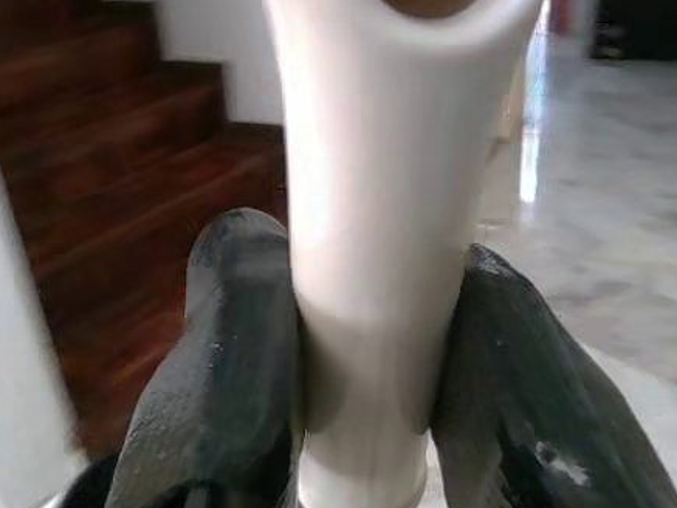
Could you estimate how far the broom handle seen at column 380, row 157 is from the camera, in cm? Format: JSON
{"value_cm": 5.9}

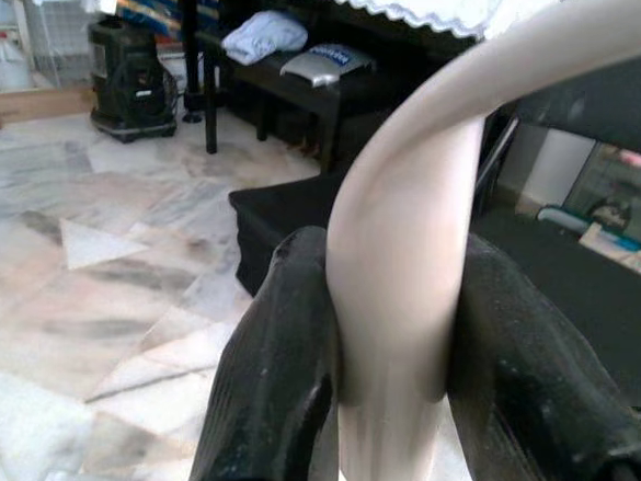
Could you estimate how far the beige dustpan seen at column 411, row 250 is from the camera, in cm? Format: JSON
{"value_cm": 6.2}

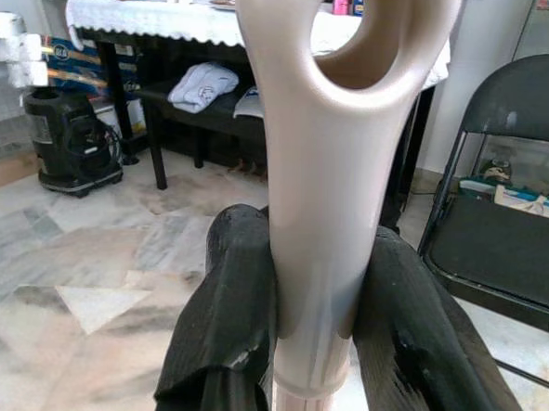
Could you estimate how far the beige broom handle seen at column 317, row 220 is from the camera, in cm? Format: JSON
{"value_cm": 6.5}

